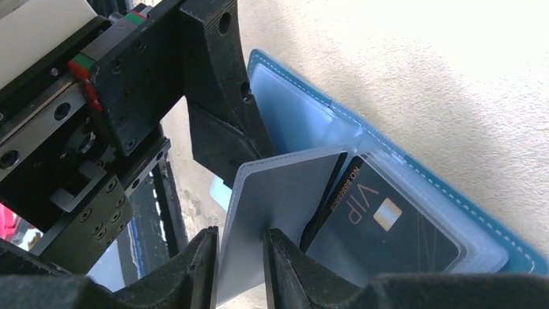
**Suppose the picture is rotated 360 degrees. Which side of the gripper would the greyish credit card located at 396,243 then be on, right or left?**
Right.

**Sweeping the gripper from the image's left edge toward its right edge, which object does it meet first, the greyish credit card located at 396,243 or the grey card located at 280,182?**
The grey card.

